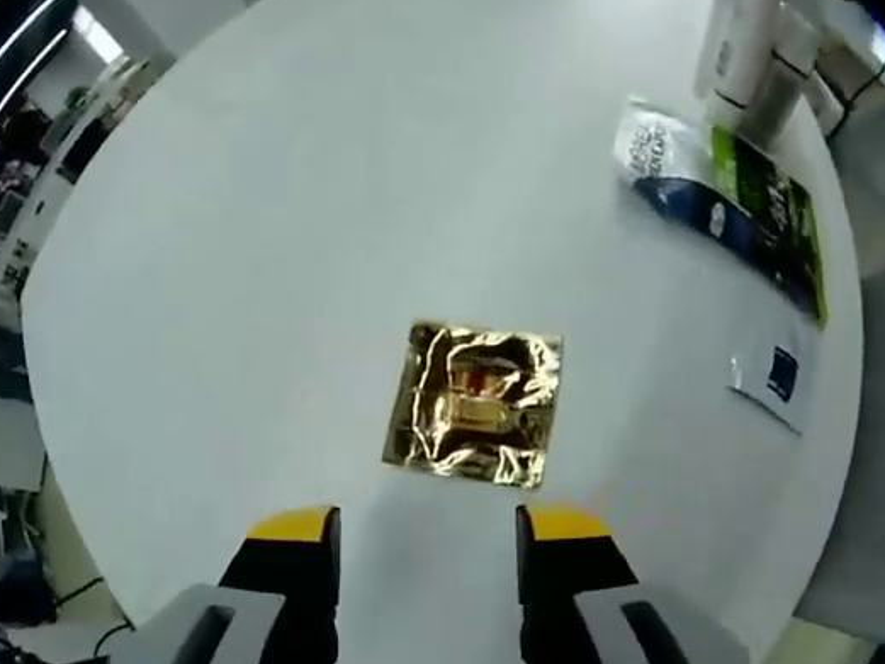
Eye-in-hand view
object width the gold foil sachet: 6.3 centimeters
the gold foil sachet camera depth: 14.2 centimeters
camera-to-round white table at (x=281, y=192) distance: 20.3 centimeters
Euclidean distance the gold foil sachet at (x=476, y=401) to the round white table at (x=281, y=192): 17.7 centimeters
